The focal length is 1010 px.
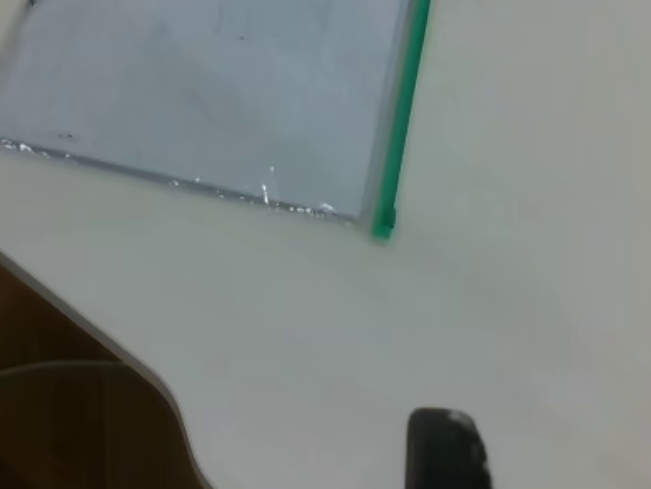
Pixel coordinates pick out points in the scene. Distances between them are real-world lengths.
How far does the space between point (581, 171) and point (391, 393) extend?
0.587ft

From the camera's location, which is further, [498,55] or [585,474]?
[498,55]

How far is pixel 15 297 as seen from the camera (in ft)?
4.385

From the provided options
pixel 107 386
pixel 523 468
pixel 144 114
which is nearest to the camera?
pixel 523 468

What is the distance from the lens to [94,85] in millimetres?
565

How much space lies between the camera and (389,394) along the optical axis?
0.499m

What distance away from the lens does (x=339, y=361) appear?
50.3 centimetres

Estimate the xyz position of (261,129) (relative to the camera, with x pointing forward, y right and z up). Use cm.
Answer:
(56.5, -3.6, 6.5)

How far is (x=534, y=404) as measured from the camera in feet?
1.662

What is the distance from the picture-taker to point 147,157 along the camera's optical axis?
547mm

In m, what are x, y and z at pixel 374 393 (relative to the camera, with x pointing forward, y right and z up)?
(0.498, 0.024, -0.072)

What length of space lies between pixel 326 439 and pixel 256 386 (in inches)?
1.64

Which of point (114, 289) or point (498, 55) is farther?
point (498, 55)

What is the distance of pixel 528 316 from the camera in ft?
1.739

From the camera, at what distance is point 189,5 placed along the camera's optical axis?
60.2 cm

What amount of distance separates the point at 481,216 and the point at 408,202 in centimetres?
4.0

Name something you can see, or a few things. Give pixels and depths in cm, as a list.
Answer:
- zipper [384, 226]: 54.5 cm

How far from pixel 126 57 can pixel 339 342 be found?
0.690ft
